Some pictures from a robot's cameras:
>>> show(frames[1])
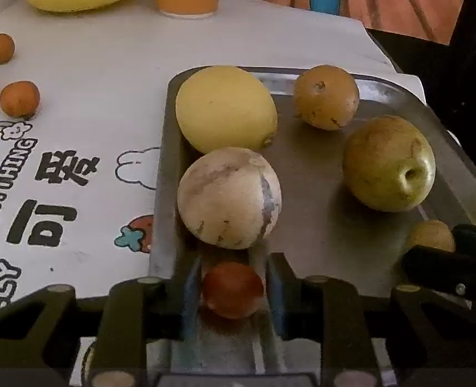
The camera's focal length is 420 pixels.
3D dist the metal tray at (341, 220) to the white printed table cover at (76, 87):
0.222 metres
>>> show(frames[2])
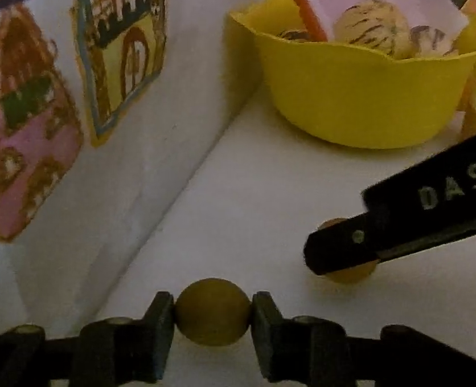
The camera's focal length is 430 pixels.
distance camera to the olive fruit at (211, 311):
0.138 metres
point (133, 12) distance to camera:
0.155 metres
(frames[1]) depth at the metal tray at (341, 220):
0.222 metres
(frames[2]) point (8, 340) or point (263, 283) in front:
point (8, 340)
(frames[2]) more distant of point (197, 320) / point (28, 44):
point (197, 320)
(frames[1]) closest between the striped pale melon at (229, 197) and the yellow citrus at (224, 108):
the striped pale melon
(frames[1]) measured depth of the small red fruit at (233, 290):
0.157 metres
